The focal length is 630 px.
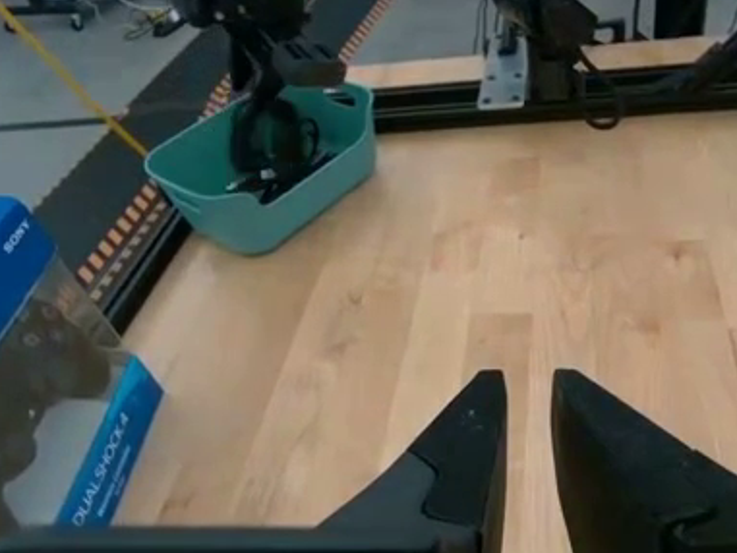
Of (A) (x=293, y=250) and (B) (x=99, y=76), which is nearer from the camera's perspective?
(A) (x=293, y=250)

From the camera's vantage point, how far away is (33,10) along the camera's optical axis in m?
4.220

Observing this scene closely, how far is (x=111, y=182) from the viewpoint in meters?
2.614

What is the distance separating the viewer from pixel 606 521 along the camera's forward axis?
0.071m

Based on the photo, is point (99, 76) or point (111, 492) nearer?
point (111, 492)

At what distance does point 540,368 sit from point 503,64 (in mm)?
435

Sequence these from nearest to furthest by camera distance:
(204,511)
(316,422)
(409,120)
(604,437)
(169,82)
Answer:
(604,437), (204,511), (316,422), (409,120), (169,82)

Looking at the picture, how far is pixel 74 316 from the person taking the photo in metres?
0.421

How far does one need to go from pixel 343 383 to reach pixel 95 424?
0.526ft

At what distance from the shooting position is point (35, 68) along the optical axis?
3801 mm

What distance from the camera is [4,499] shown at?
0.354m

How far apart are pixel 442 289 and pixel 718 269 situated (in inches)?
8.58

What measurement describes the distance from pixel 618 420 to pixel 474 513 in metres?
0.031

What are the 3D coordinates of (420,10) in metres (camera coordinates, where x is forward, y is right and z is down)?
(3.241, 0.276, -1.358)

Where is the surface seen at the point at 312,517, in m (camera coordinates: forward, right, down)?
(0.391, -0.034, 0.149)

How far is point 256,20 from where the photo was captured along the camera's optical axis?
54.6 cm

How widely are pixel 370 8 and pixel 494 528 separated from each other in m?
3.595

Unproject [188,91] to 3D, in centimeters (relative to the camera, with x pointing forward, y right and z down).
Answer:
(310.8, -81.9, -85.7)

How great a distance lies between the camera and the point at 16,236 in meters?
0.381

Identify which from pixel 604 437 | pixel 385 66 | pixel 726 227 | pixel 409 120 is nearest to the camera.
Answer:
pixel 604 437

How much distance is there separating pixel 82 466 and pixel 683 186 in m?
0.511

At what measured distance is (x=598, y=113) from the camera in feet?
2.109

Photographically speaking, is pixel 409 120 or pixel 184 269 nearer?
pixel 184 269
